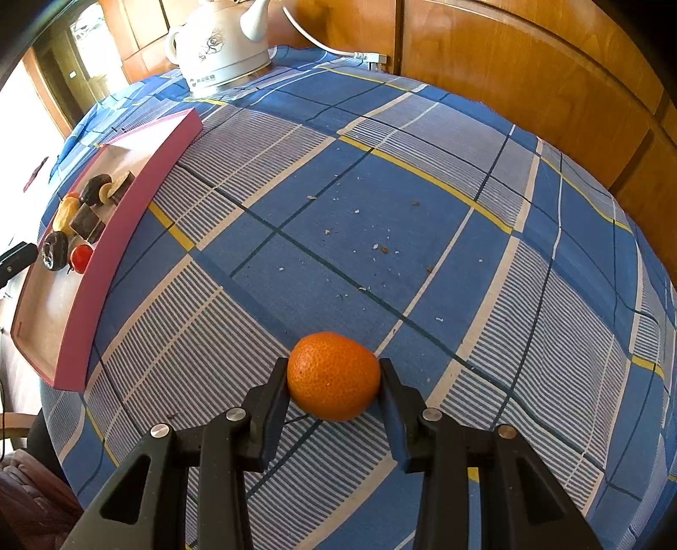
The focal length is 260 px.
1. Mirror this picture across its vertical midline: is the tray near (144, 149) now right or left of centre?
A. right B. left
A. right
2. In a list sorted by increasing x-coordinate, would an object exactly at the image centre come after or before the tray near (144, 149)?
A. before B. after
B. after
